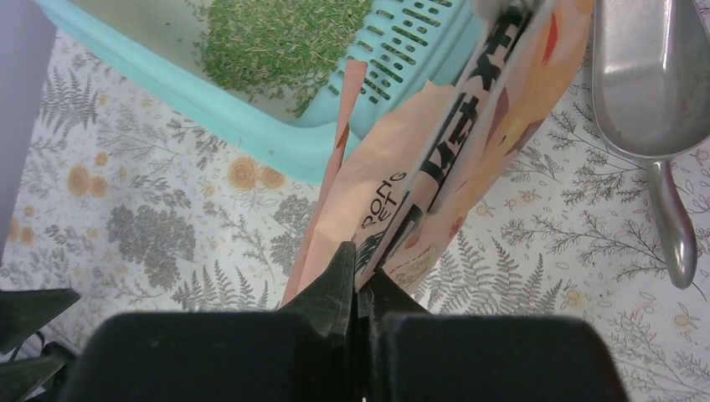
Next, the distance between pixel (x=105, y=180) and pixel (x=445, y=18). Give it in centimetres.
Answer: They're about 49 centimeters apart.
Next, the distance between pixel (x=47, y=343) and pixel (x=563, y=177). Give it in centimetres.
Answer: They're about 71 centimeters apart.
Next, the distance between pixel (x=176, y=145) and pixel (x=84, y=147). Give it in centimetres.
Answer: They're about 17 centimeters apart.
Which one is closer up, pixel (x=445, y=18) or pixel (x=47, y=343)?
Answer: Should be pixel (x=445, y=18).
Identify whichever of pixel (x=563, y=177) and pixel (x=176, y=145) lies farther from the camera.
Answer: Pixel (x=176, y=145).
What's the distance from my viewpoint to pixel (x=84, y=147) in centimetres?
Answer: The depth is 51 centimeters.
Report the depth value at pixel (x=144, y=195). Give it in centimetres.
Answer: Approximately 47 centimeters.
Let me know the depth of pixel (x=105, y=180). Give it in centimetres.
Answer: 49 centimeters from the camera.
